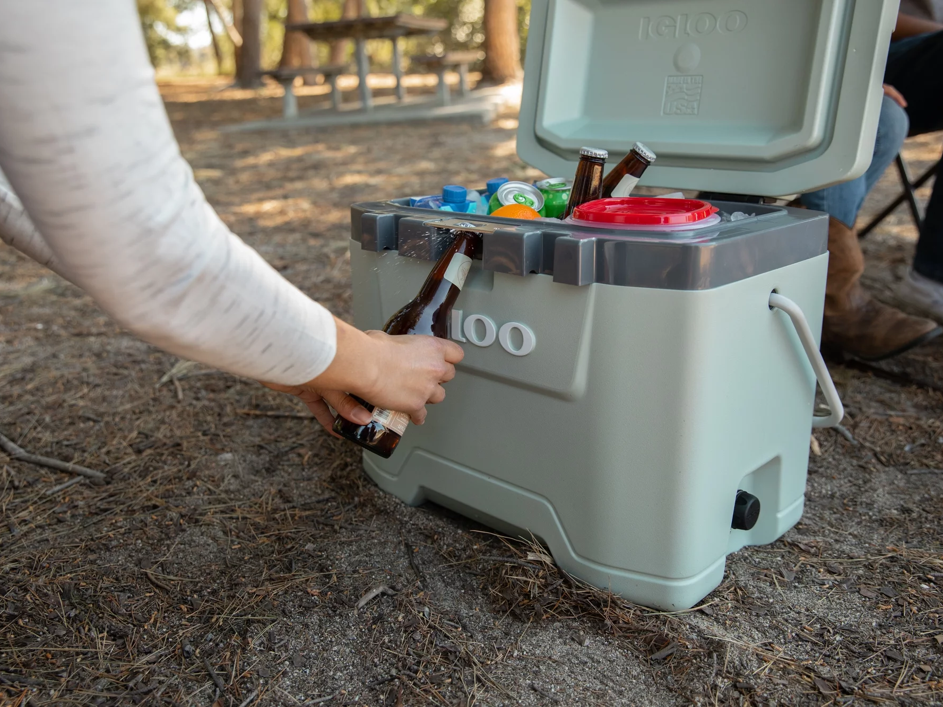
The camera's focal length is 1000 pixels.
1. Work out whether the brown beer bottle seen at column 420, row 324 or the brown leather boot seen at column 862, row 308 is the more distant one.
the brown leather boot
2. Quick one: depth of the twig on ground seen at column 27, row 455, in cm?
126.3cm
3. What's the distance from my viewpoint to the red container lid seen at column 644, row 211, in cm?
94.1cm
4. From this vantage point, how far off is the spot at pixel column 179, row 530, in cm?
111.3cm
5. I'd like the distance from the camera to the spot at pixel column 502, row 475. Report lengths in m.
1.028m
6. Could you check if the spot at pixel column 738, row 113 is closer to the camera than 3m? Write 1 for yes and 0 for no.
1
